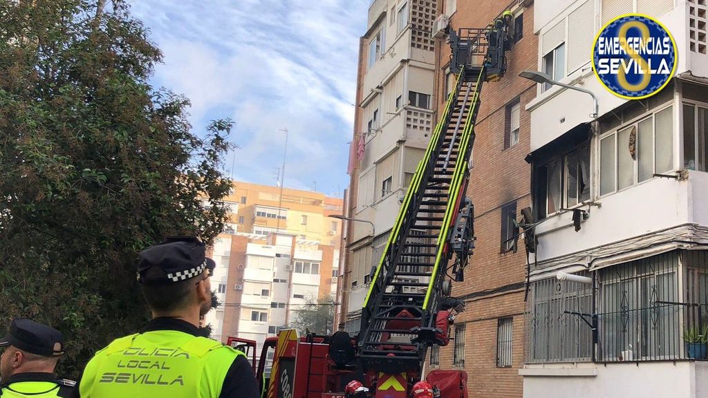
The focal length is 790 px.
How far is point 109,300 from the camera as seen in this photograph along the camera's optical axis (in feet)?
43.1

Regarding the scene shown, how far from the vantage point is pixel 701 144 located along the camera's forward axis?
11.6 meters

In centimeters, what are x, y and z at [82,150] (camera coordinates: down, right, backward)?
(-74, -411, -1195)

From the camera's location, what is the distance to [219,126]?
14.3 meters

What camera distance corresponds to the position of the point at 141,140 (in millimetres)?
12328

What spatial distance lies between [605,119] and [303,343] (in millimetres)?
6405

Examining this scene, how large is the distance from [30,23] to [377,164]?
48.5 feet

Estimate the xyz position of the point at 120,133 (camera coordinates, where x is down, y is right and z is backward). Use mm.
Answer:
(-1008, -3599, -12164)

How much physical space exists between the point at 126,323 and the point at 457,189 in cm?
627

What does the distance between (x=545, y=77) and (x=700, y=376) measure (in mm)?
5354

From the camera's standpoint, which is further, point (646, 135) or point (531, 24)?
point (531, 24)

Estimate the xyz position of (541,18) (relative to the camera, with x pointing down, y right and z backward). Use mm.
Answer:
(-3812, 3957, -16625)

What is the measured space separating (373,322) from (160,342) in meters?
9.74

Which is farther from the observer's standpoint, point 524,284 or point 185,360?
point 524,284

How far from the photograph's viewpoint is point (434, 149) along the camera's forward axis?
16828mm

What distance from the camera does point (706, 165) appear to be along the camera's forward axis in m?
11.6

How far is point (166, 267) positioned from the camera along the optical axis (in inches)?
105

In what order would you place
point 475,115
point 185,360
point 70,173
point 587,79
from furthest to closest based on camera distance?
1. point 475,115
2. point 587,79
3. point 70,173
4. point 185,360

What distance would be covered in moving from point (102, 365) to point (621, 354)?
1119 centimetres

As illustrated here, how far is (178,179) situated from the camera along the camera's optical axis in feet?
44.8

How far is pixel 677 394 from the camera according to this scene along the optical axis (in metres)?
10.9

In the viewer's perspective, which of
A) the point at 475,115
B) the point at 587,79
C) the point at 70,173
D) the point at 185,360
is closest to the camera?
the point at 185,360
